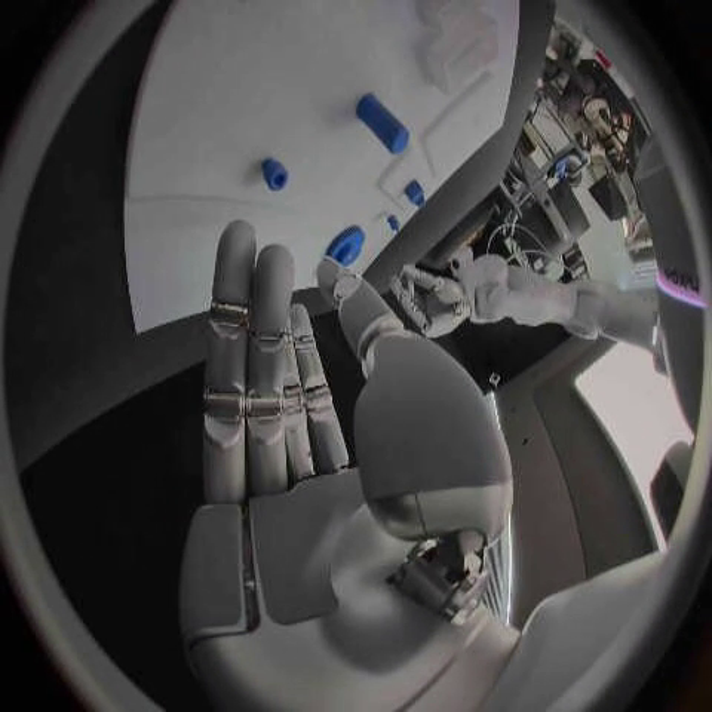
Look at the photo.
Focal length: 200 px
Need depth of the point at (470,175) from the camera.
A) 20.5 inches
B) 12.8 inches
B)

What depth does the camera see the point at (180,261) at?
A) 4.2 inches
B) 7.5 inches
A)

I'd like the distance from the camera to the point at (178,365).
A) 3.7 inches
B) 8.1 inches
C) 1.7 inches
D) 17.4 inches
B)

Along the viewing direction, how far away is the point at (416,137)?
A) 6.1 inches
B) 9.2 inches
A)

In terms of distance from the camera, does the point at (257,169) exceed the point at (404,208)?
A) No
B) Yes
A)

